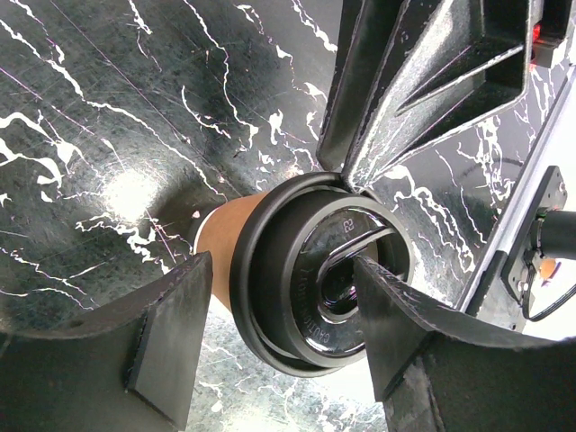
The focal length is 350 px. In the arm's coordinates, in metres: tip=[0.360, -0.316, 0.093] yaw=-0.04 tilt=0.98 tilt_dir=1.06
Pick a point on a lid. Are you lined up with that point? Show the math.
Lid: pixel (297, 270)
Where the gripper would land, going straight down: (284, 264)
Error right in the image ~ -0.008 m, ignoring height (the point only appears right of the landing spot because of the viewpoint)
Error up in the image ~ 0.002 m
Image right, in the arm's axes = (cos(yaw), sin(yaw)) = (cos(-0.04), sin(-0.04)) = (0.999, -0.040)
Image up, in the arm's axes = (-sin(yaw), cos(yaw)) = (0.040, 0.999)
Move = error right * image right + error up * image up = -0.008 * (0.999, -0.040) + 0.002 * (0.040, 0.999) = (-0.008, 0.002) m
Target = tip + move = (0.360, -0.316) + (-0.008, 0.002) = (0.352, -0.314) m
Distance to move = sqrt((-0.008)**2 + 0.002**2) = 0.008 m
Lined up (within 0.02 m)? 0.008 < 0.02, so yes
